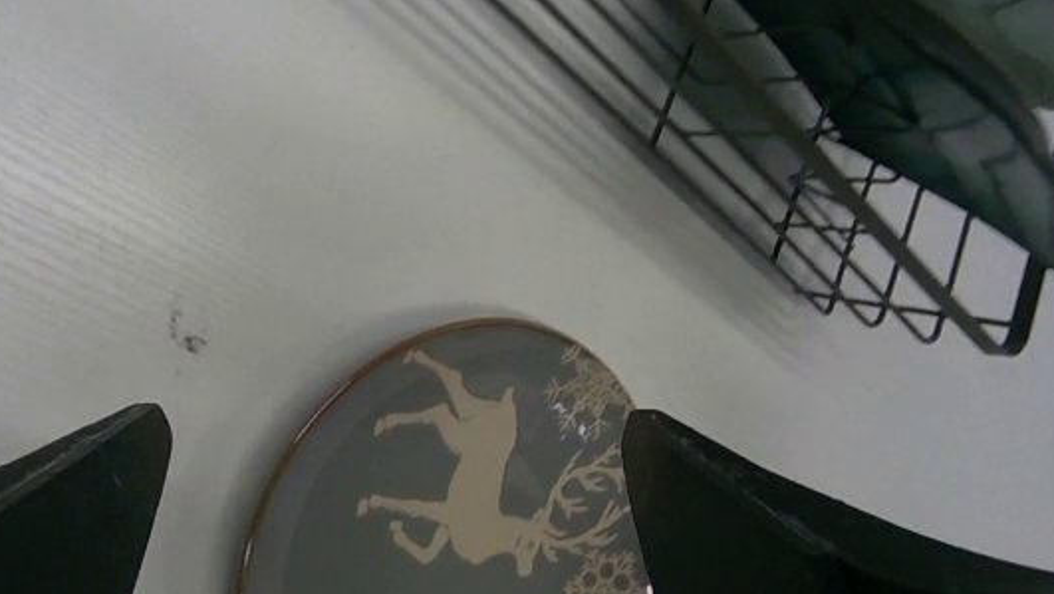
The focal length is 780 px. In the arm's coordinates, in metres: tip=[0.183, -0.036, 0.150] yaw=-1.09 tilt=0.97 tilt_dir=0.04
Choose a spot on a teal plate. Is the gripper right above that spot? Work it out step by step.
Teal plate: at (906, 92)
Where the gripper would land: (188, 361)
Error right in the picture ≈ 0.288 m
Error up in the picture ≈ 0.115 m
Picture right, in the arm's axes = (cos(yaw), sin(yaw)) = (cos(-1.09), sin(-1.09)) = (0.462, -0.887)
Picture up, in the arm's axes = (-sin(yaw), cos(yaw)) = (0.887, 0.462)
Move = error right * picture right + error up * picture up = 0.288 * (0.462, -0.887) + 0.115 * (0.887, 0.462) = (0.235, -0.202) m
New position = tip + move = (0.183, -0.036) + (0.235, -0.202) = (0.418, -0.238) m
Distance to move = sqrt(0.235^2 + (-0.202)^2) = 0.310 m
Lined up (within 0.02 m)? 0.310 >= 0.02, so no
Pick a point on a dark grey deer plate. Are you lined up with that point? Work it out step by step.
Dark grey deer plate: at (443, 593)
Where the gripper would land: (188, 361)
Error right in the picture ≈ 0.103 m
Error up in the picture ≈ -0.100 m
Picture right, in the arm's axes = (cos(yaw), sin(yaw)) = (cos(-1.09), sin(-1.09)) = (0.462, -0.887)
Picture up, in the arm's axes = (-sin(yaw), cos(yaw)) = (0.887, 0.462)
Move = error right * picture right + error up * picture up = 0.103 * (0.462, -0.887) + (-0.100) * (0.887, 0.462) = (-0.041, -0.138) m
New position = tip + move = (0.183, -0.036) + (-0.041, -0.138) = (0.142, -0.174) m
Distance to move = sqrt((-0.041)^2 + (-0.138)^2) = 0.144 m
Lined up (within 0.02 m)? 0.144 >= 0.02, so no
